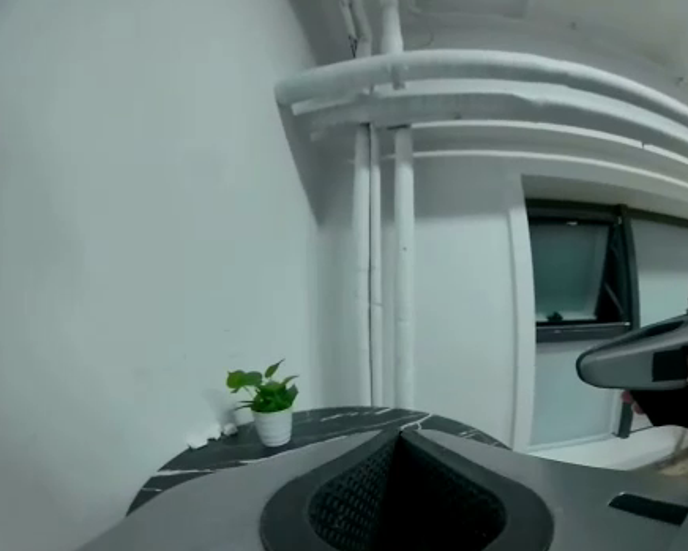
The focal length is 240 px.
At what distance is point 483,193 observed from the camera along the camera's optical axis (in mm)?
1078

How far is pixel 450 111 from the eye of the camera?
90.9 cm

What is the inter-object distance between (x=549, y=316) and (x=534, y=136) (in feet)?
3.69

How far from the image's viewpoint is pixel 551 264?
3.953 ft

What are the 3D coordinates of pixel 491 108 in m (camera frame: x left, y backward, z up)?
(-0.601, -0.841, 0.771)

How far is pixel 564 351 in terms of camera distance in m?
1.03

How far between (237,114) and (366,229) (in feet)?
2.13

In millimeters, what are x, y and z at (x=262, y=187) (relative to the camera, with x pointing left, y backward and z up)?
(308, -894, 333)

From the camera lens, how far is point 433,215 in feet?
3.71

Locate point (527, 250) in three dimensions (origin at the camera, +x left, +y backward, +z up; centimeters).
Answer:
(-88.5, -96.5, 15.6)

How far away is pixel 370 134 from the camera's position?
1.10m

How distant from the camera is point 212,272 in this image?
0.67 metres

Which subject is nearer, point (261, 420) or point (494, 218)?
point (261, 420)

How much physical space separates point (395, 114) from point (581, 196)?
49.46 inches

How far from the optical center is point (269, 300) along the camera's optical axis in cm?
89.7

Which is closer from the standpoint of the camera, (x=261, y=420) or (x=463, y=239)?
(x=261, y=420)

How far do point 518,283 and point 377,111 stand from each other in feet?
3.40

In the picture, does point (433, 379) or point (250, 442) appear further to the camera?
point (433, 379)

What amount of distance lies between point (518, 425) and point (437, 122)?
5.223 ft

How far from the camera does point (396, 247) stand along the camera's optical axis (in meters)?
0.98

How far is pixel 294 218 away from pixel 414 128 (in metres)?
0.76
